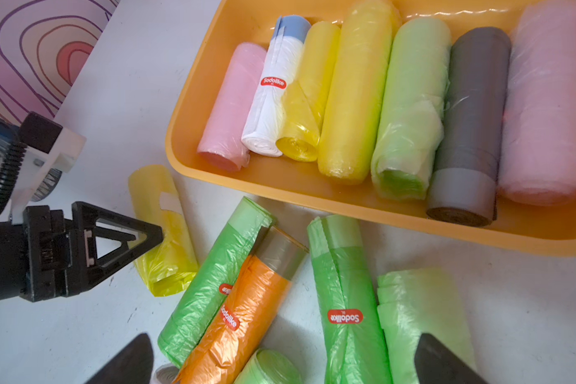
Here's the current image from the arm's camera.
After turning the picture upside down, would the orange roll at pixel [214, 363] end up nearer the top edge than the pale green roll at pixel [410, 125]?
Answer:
Yes
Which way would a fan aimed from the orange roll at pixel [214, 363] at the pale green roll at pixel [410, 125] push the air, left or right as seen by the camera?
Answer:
Right
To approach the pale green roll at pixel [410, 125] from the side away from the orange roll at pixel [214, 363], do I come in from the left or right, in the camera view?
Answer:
Right
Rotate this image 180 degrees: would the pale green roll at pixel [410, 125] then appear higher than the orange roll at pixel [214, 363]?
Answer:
No
